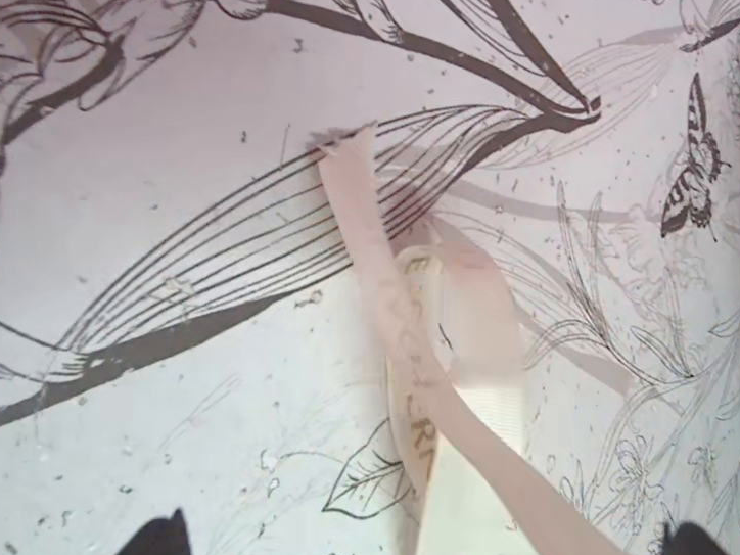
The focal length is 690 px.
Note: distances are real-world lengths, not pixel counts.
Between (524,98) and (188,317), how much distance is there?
0.152 meters

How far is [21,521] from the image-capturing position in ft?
0.533

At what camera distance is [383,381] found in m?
0.225

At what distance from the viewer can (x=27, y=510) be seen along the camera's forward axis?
0.163 m

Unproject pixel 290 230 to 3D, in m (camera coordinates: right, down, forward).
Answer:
(-0.022, -0.014, 0.198)

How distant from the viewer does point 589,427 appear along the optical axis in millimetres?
304

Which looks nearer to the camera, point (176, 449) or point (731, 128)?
point (176, 449)

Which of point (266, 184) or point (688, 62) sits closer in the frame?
point (266, 184)

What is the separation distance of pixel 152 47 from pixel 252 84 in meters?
0.028

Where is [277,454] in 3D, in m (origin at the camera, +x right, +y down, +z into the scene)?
(-0.025, 0.044, 0.202)

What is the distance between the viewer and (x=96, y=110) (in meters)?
0.161

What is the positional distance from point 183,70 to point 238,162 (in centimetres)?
2.6

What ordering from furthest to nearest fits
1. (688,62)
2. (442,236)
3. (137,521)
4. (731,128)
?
(731,128), (688,62), (442,236), (137,521)

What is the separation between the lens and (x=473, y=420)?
0.210m

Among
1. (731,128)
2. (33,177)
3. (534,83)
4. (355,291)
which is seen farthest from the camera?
(731,128)

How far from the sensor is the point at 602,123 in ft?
0.972

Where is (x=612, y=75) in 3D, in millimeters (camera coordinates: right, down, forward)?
(111, -88, 300)

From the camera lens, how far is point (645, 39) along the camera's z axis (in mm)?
317

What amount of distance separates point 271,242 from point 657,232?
22.1 cm

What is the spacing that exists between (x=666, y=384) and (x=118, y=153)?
0.288 m

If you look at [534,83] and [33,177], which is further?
[534,83]

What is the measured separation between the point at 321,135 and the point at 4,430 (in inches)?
4.02

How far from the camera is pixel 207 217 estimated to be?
18.1cm
